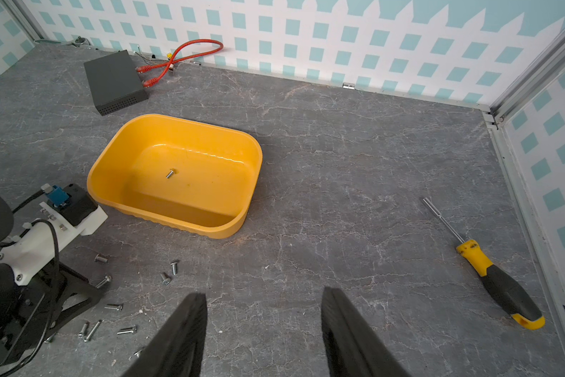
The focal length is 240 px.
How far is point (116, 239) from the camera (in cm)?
37.2
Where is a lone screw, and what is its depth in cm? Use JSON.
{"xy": [170, 173], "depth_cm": 42.6}
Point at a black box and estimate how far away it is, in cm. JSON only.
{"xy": [112, 81], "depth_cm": 53.0}
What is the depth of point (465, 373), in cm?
28.6
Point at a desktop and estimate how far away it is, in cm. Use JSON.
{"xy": [333, 189], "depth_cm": 41.6}
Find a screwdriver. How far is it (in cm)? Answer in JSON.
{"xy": [497, 281], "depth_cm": 31.6}
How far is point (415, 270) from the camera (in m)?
0.346
